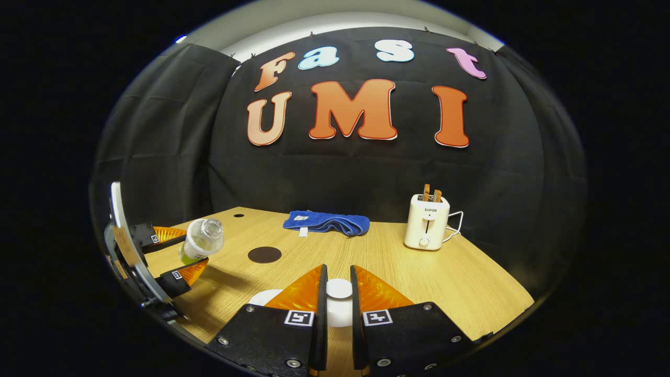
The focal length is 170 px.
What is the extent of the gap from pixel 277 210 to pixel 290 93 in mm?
644

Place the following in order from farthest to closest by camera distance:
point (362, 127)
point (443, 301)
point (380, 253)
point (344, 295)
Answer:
point (362, 127) > point (380, 253) > point (443, 301) > point (344, 295)

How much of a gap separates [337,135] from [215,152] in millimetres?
800

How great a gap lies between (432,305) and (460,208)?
61.2cm

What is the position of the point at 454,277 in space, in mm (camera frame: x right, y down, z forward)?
(267, 219, 259)

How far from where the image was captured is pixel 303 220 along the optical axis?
659 millimetres

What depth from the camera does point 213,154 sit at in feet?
2.703

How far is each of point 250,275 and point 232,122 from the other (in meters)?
0.916

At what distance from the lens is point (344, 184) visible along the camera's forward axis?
65.3cm

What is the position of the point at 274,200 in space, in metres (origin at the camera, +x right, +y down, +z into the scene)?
(-0.308, 0.041, 0.771)

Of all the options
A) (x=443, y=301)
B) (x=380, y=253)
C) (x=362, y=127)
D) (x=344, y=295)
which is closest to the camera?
(x=344, y=295)

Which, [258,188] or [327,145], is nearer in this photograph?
[327,145]

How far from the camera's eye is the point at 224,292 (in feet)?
0.698

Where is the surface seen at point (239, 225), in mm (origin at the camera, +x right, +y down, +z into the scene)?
(-412, 155, 599)

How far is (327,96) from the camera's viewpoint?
578 millimetres

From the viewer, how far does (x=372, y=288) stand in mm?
103

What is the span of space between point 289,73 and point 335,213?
2.735 ft

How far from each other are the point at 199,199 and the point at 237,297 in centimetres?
84.0

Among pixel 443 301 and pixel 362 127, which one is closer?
pixel 443 301

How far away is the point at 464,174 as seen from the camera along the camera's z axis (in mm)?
477

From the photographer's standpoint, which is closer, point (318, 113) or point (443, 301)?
point (443, 301)

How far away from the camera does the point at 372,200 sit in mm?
637

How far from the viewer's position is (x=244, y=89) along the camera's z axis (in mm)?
694
